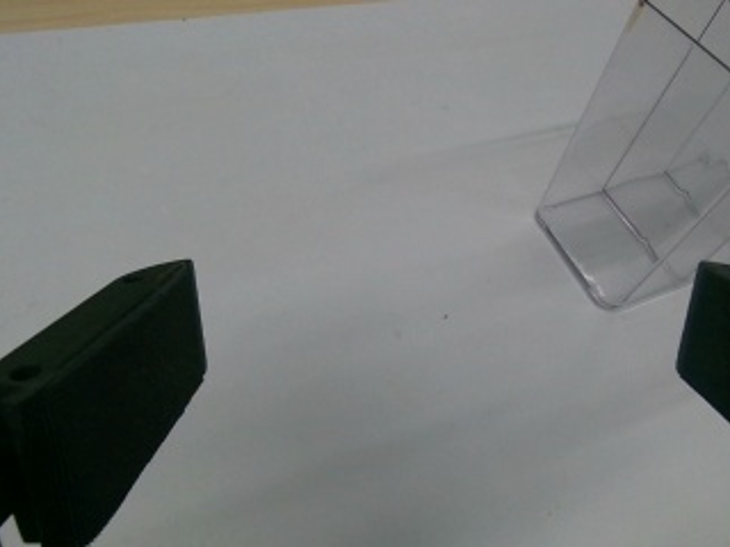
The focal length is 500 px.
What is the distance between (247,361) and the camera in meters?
0.182

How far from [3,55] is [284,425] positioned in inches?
9.77

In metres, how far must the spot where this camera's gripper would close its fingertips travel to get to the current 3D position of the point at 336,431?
0.079

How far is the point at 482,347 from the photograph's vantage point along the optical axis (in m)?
0.188

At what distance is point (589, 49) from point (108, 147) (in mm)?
286

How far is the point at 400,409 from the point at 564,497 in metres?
0.062

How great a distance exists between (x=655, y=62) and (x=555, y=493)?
0.463 feet

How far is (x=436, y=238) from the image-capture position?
217 millimetres

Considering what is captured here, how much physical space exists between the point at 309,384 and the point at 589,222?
0.426 ft

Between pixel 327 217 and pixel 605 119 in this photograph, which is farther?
pixel 327 217

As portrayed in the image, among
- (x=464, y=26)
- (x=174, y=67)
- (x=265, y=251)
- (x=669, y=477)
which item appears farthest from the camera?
(x=464, y=26)

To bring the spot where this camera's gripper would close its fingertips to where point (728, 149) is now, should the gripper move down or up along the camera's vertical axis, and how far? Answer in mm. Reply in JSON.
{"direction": "up", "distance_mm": 43}

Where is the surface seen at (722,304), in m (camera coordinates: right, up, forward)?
(0.059, -0.005, 0.077)

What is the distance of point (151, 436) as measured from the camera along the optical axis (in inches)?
3.13

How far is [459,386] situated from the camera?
0.180 metres

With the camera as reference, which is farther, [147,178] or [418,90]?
[418,90]

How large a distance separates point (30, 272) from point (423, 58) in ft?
0.737

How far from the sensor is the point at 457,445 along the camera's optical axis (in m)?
0.167

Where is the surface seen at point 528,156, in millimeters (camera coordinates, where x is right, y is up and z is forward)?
(85, 61, 250)

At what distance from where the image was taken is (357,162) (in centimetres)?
24.0

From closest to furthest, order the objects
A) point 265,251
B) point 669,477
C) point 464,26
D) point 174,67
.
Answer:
point 669,477
point 265,251
point 174,67
point 464,26

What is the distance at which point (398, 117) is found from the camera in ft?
0.854

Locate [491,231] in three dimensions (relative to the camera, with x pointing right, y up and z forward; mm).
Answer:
(58, 19, 221)

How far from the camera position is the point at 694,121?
0.137 metres

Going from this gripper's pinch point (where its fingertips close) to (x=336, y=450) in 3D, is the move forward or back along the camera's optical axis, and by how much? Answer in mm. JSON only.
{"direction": "forward", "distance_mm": 54}

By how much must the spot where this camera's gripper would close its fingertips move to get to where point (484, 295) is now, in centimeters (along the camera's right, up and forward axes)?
(3.0, -0.1, 8.9)

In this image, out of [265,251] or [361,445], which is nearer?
[361,445]
